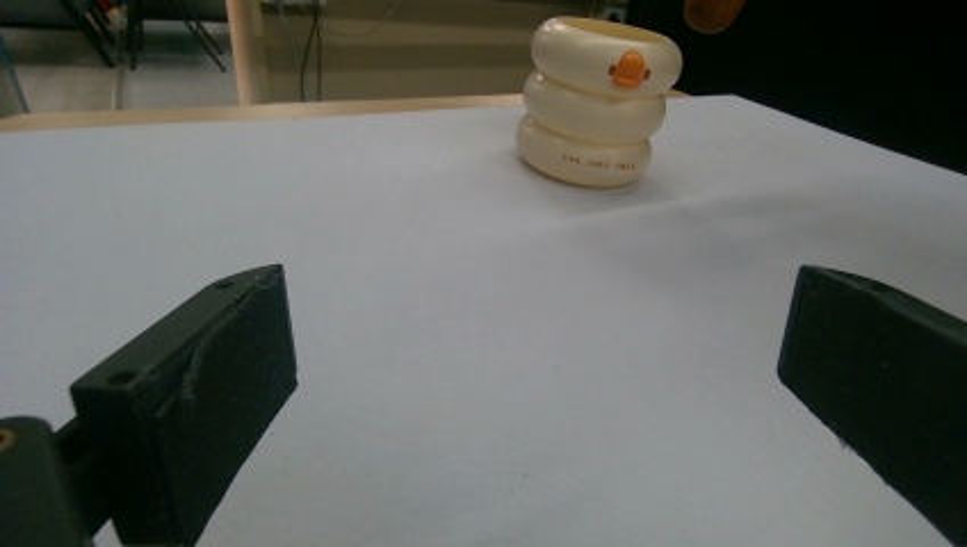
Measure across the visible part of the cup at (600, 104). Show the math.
Real span ≈ 10.0 cm
Opposite edges: (523, 90), (664, 116)
Span in pixels = √((664 - 523)² + (116 - 90)²) = 143 px
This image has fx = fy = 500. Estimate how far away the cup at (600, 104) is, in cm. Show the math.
Distance from the camera = focal length · real span / span in pixels = 500 · 10.0 / 143 = 35.0 cm
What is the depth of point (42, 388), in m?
0.165
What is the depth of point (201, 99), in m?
2.394
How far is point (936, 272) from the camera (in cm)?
32.7
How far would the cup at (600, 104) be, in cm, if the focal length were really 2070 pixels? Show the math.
Distance from the camera = focal length · real span / span in pixels = 2070 · 10.0 / 143 = 144.8 cm
